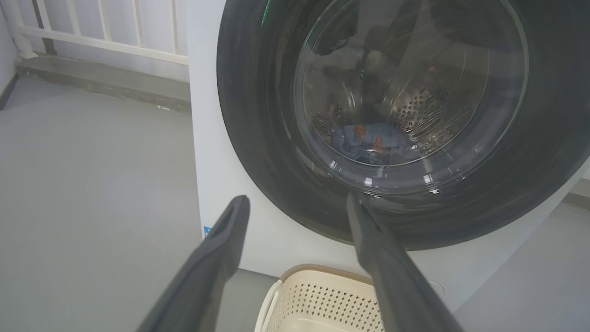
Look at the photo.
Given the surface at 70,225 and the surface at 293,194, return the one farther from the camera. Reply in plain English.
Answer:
The surface at 70,225 is the farther one.
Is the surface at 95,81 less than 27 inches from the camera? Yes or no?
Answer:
No.
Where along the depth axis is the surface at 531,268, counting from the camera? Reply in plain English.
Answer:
Approximately 28.5 inches.
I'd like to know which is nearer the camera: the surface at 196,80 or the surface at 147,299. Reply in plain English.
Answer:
the surface at 196,80
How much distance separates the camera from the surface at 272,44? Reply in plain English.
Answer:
I'd say 12.0 inches.
